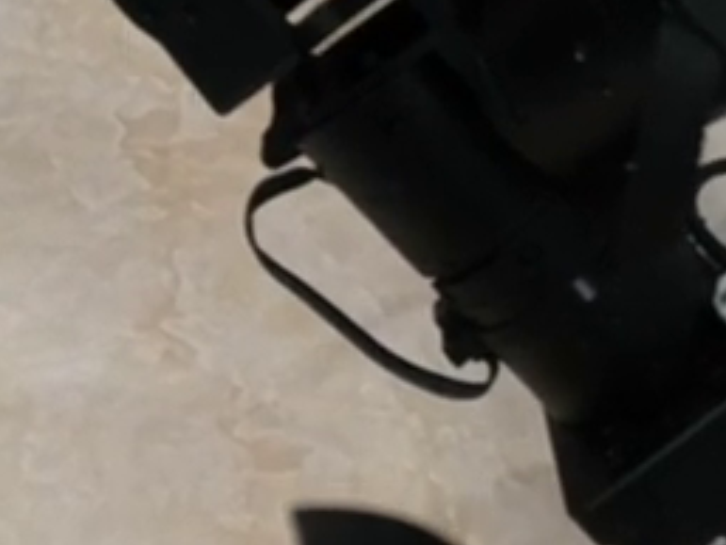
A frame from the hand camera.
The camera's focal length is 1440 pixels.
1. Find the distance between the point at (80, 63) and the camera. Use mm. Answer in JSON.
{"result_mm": 658}
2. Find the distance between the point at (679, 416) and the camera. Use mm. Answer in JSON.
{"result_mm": 345}
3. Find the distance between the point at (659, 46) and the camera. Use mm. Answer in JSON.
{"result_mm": 276}
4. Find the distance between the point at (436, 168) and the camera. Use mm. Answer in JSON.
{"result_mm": 329}
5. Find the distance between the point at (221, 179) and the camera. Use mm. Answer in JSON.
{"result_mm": 586}
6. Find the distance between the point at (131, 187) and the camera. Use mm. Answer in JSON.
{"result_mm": 584}
